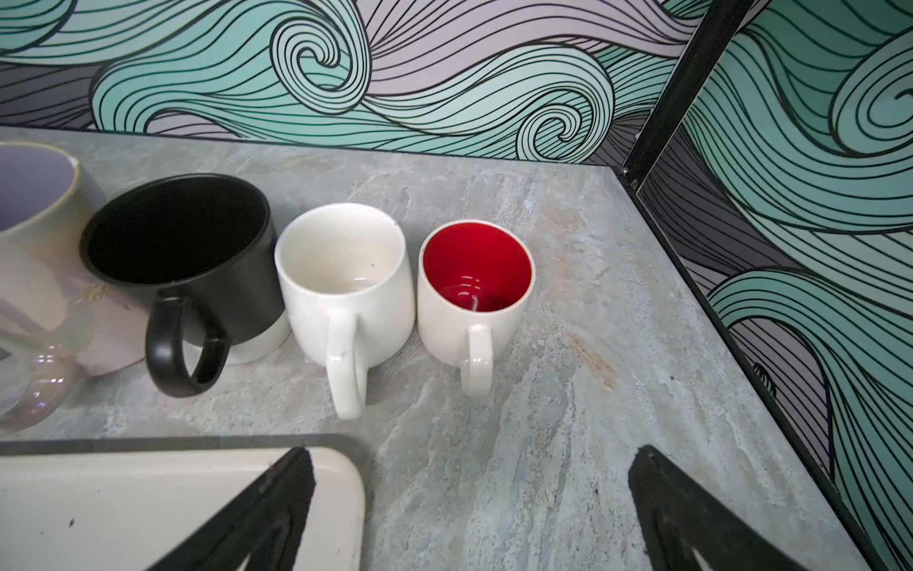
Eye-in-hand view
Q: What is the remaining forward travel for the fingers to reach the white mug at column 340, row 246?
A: 173 millimeters.
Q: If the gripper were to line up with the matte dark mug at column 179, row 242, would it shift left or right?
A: Left.
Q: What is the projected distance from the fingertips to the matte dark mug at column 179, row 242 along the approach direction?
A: 142 millimeters.
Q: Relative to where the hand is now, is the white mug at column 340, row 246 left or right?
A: Left.
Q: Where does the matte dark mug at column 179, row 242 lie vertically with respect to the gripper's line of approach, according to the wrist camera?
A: Up: 13 millimeters.
